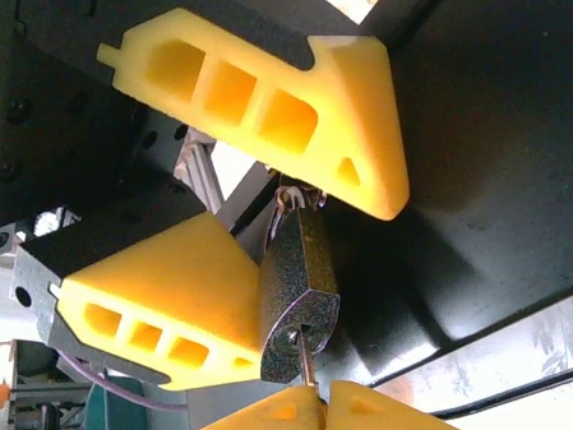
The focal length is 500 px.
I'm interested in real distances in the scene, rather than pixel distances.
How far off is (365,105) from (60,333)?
100 mm

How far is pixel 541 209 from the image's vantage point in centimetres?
9.6

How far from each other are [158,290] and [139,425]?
741mm

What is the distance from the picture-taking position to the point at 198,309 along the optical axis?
0.441ft

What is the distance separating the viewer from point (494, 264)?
103 mm

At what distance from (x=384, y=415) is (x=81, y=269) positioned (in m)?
0.089

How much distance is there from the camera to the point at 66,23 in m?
0.095

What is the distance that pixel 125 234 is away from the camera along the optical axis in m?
0.148

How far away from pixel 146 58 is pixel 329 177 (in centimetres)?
4.1

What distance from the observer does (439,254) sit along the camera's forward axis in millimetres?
113

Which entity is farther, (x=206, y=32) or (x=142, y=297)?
(x=142, y=297)

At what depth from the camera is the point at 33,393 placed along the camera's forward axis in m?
3.350

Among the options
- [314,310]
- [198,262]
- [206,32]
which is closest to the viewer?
[206,32]

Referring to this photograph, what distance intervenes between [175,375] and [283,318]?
40mm

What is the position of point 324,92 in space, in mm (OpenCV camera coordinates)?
(7, -22, 91)

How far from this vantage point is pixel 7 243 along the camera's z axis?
0.465 ft

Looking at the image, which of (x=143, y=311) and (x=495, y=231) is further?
(x=143, y=311)

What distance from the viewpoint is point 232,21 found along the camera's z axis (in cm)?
8.8

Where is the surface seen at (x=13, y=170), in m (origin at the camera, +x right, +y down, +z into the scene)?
(-0.064, -0.010, 0.119)

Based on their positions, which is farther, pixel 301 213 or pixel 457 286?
pixel 301 213

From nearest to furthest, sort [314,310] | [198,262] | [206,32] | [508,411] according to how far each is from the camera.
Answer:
1. [206,32]
2. [314,310]
3. [198,262]
4. [508,411]

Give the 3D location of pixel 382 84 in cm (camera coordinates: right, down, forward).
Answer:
(2.0, -2.8, 10.5)

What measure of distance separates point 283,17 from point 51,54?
0.046 metres
